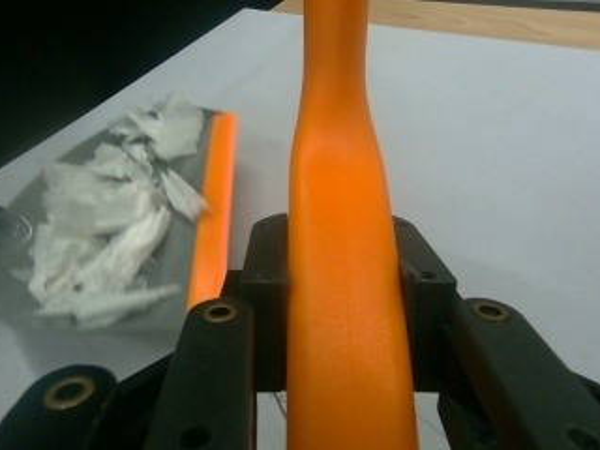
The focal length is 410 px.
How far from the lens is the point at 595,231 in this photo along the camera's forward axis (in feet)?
0.70

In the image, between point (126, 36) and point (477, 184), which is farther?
point (126, 36)

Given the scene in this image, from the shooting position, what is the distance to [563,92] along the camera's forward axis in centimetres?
28.7

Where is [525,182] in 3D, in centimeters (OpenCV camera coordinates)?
(13.5, -2.5, 24.5)

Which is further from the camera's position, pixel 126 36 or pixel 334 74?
pixel 126 36

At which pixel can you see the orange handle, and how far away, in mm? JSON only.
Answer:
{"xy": [347, 254], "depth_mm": 83}

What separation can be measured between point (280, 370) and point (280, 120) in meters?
0.30

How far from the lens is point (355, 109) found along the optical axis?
107mm

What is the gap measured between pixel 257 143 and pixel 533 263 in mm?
220

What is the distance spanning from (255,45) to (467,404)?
46.5 cm

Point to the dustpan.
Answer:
[182, 255]

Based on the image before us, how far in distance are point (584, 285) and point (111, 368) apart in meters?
0.25

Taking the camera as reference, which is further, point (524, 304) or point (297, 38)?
point (297, 38)

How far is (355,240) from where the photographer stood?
0.09 metres

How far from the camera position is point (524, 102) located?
291mm

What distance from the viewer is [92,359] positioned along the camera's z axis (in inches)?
9.38

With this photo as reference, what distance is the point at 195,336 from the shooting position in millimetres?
65

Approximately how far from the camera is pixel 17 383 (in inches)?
9.44

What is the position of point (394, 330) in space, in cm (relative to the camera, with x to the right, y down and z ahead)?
(1.7, 2.0, 7.5)
